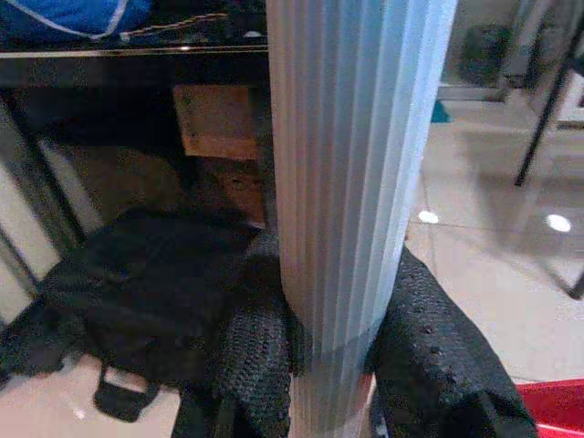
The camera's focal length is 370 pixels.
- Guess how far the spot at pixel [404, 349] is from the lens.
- approx. 2.4 inches
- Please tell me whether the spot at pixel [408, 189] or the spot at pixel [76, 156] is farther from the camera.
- the spot at pixel [76, 156]
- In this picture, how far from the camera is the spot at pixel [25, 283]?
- approx. 41.1 inches
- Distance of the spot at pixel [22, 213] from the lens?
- approx. 40.2 inches
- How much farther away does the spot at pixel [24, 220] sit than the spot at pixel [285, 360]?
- approx. 37.9 inches
